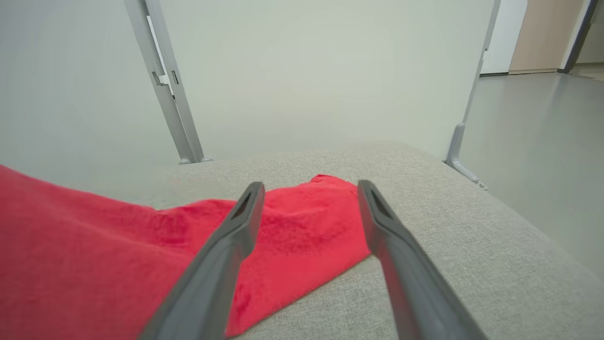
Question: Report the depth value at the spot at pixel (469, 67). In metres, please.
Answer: Maybe 0.772m.

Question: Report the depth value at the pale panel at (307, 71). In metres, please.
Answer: Maybe 0.682m.

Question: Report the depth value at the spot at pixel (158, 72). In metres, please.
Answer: Maybe 0.625m.

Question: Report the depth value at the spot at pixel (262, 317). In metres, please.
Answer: Maybe 0.187m.

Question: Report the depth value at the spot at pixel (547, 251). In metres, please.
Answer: Maybe 0.229m.

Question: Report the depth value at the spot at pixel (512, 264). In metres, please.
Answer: Maybe 0.218m.

